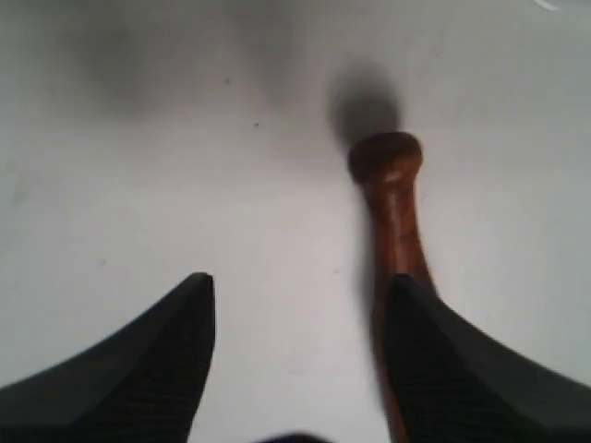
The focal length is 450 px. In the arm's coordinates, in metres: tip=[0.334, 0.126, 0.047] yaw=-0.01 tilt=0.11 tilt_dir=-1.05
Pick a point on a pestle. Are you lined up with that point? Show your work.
Pestle: at (392, 218)
Going straight down, the gripper lands at: (288, 222)
Offset right in the image ≈ 0.035 m
Offset up in the image ≈ 0.011 m
Image right, in the arm's axes = (cos(yaw), sin(yaw)) = (cos(-0.01), sin(-0.01)) = (1.000, -0.010)
Image up, in the arm's axes = (-sin(yaw), cos(yaw)) = (0.010, 1.000)
Move = offset right × image right + offset up × image up = 0.035 × (1.000, -0.010) + 0.011 × (0.010, 1.000) = (0.035, 0.011) m
New position = tip + move = (0.334, 0.126) + (0.035, 0.011) = (0.369, 0.137) m
Length of the move = √(0.035² + 0.011²) = 0.037 m
Lined up (within 0.02 m)? 0.037 ≥ 0.02, so no
